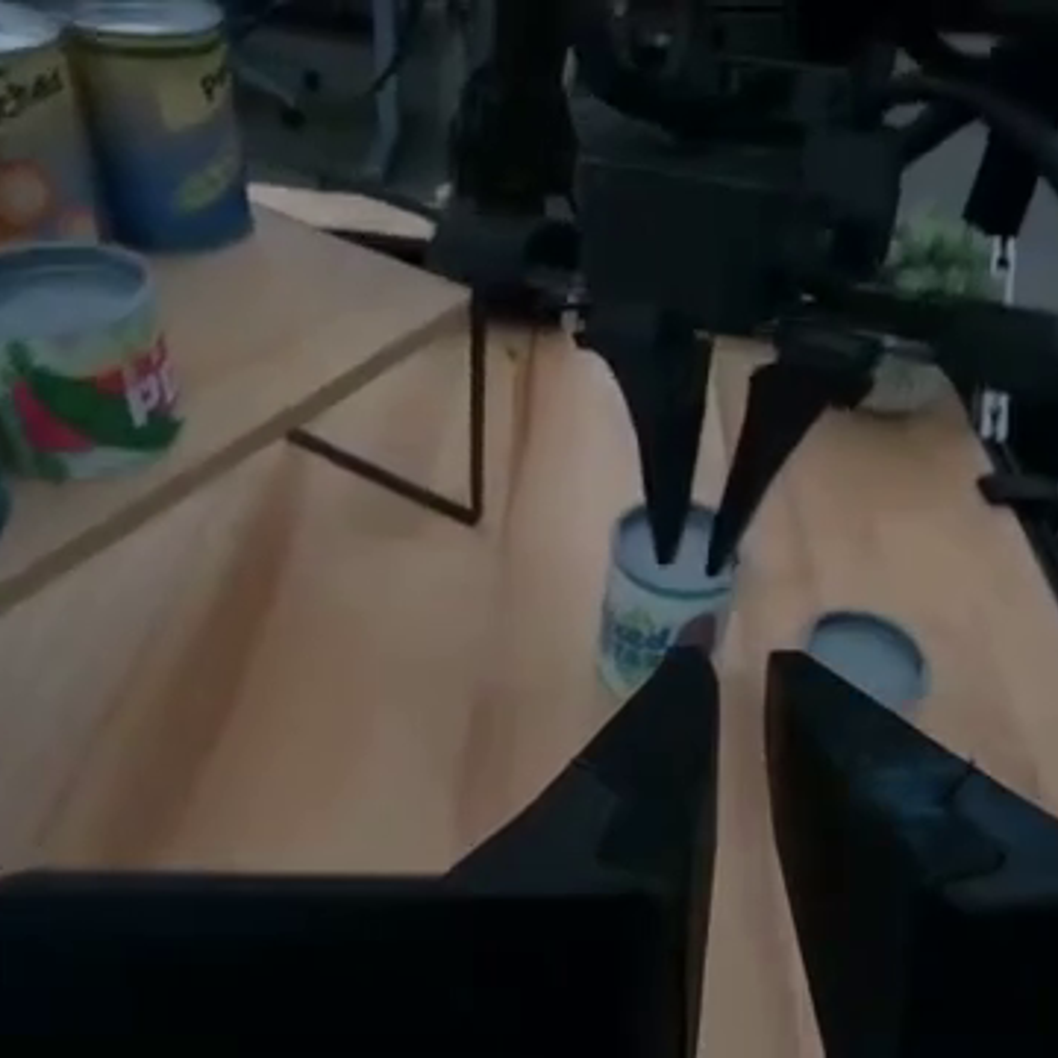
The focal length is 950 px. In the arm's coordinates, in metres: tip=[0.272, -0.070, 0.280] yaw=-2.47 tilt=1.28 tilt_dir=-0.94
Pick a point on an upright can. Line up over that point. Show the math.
Upright can: pixel (665, 612)
Where the gripper would land: below the image
Offset right in the image ≈ 0.020 m
Offset up in the image ≈ 0.245 m
Image right, in the arm's axes = (cos(yaw), sin(yaw)) = (cos(-2.47), sin(-2.47)) = (-0.783, -0.622)
Image up, in the arm's axes = (-sin(yaw), cos(yaw)) = (0.622, -0.783)
Move = offset right * image right + offset up * image up = 0.020 * (-0.783, -0.622) + 0.245 * (0.622, -0.783) = (0.137, -0.204) m
New position = tip + move = (0.272, -0.070) + (0.137, -0.204) = (0.409, -0.274) m
Distance to move = sqrt(0.137^2 + (-0.204)^2) = 0.246 m
Lined up to begin with (within 0.02 m)? 0.246 >= 0.02, so no
